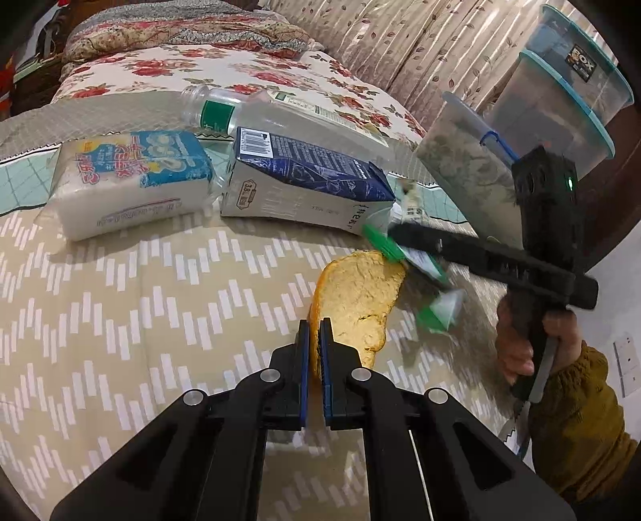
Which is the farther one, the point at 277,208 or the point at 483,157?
the point at 483,157

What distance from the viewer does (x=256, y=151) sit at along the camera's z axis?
0.12 metres

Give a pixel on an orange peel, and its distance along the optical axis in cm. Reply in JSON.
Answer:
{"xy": [357, 297], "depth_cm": 13.3}

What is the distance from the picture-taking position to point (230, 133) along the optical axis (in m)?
0.18

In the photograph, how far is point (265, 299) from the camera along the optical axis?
0.13 meters

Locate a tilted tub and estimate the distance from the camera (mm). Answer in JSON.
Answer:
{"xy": [469, 164], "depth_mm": 487}

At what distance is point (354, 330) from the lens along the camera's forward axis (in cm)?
12.2

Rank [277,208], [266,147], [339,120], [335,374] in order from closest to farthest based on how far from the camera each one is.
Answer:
[335,374] → [266,147] → [277,208] → [339,120]

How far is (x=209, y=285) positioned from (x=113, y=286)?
0.05 metres

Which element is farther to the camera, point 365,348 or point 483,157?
point 483,157

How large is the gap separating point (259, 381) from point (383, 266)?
10.5 centimetres

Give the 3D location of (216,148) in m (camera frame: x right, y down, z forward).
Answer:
(-0.089, -0.110, 0.192)

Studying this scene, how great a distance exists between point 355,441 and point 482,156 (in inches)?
25.00

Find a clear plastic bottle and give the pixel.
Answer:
[281,116]

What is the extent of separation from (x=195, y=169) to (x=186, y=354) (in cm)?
9.6

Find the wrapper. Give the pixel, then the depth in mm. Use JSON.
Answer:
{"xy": [422, 261], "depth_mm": 180}

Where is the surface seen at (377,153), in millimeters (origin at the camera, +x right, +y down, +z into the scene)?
(56, -101, 194)

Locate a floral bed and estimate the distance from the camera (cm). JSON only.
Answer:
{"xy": [224, 72], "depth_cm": 53.4}

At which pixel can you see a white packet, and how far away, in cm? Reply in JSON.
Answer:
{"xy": [132, 180], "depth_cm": 9.1}

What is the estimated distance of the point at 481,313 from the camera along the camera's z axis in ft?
0.79

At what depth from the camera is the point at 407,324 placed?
0.17 meters

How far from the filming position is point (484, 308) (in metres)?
0.25

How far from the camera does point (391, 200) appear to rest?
169 millimetres
